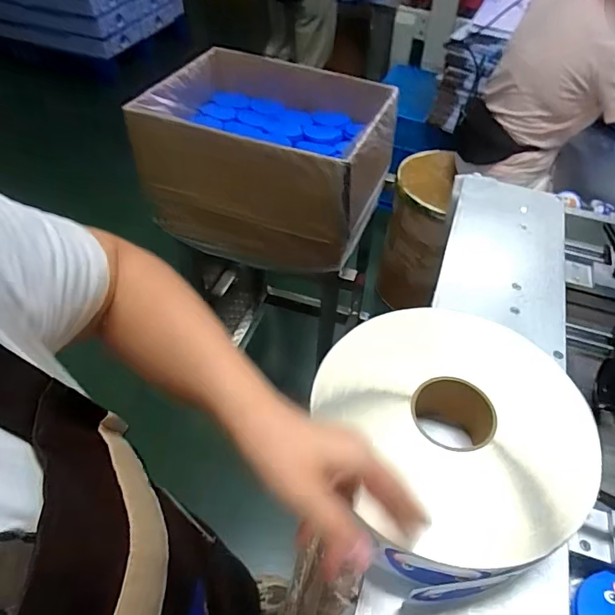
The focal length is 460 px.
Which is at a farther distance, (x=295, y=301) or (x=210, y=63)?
(x=295, y=301)

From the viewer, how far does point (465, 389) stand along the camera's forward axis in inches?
18.19

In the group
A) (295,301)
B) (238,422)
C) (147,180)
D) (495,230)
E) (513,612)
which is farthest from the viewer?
(295,301)

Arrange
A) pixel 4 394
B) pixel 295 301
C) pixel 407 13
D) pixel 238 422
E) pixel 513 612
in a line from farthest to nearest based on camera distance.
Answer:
pixel 407 13, pixel 295 301, pixel 513 612, pixel 238 422, pixel 4 394

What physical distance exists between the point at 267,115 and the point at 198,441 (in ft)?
2.754

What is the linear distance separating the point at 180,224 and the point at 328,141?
39.7cm

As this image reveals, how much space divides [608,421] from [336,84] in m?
0.937

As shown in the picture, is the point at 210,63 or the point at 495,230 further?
the point at 210,63

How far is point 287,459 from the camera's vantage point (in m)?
0.292

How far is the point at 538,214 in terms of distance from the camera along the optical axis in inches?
30.02

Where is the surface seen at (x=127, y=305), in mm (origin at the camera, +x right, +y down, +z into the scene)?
(-137, -1, 370)

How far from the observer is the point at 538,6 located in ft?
3.813

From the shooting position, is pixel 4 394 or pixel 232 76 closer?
pixel 4 394

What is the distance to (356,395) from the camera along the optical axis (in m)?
0.462

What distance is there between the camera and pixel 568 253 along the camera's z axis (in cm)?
74.2

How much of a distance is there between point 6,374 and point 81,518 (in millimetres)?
79

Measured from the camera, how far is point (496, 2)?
1815 millimetres

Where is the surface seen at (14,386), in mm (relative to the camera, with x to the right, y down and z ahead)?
(-140, 39, 233)

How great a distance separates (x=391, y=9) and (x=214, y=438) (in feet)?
6.863

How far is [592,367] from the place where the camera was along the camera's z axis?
2.013 ft

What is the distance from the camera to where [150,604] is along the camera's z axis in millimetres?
253

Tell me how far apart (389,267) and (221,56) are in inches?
36.53

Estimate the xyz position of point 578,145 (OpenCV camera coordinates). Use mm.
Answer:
(850, -505, 1423)
